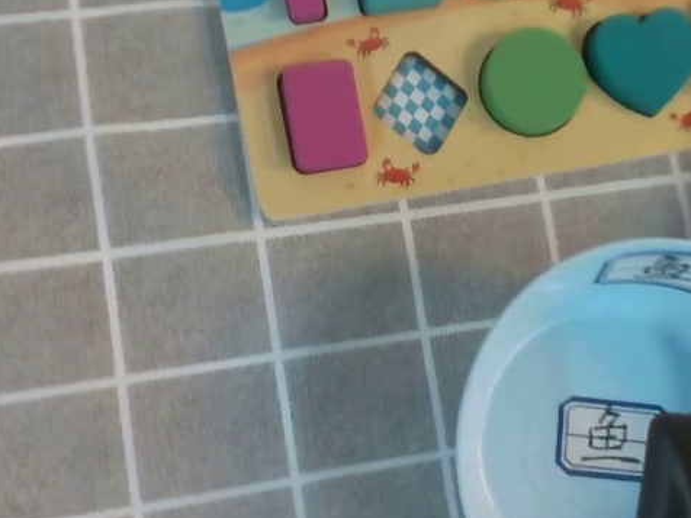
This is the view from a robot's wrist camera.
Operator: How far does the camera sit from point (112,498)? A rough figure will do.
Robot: 27 centimetres.
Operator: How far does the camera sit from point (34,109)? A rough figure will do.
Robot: 29 centimetres.
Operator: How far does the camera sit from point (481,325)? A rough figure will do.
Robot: 28 centimetres.
